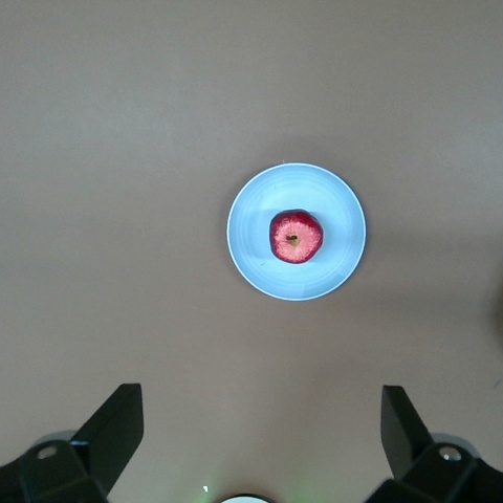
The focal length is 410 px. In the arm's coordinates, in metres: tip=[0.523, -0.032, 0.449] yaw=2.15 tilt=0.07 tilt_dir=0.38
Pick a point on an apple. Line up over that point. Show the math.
Apple: at (297, 233)
Spot straight below the gripper: (283, 258)
Gap right in the picture ~ 0.018 m
Gap up in the picture ~ 0.033 m
Picture right, in the arm's axes = (cos(yaw), sin(yaw)) = (cos(2.15), sin(2.15)) = (-0.547, 0.837)
Picture up, in the arm's axes = (-sin(yaw), cos(yaw)) = (-0.837, -0.547)
Move = gap right * picture right + gap up * picture up = 0.018 * (-0.547, 0.837) + 0.033 * (-0.837, -0.547) = (-0.037, -0.003) m
New position = tip + move = (0.523, -0.032) + (-0.037, -0.003) = (0.486, -0.035) m
Length of the move = sqrt((-0.037)**2 + (-0.003)**2) = 0.037 m
Already lined up (within 0.02 m)? 0.037 >= 0.02, so no
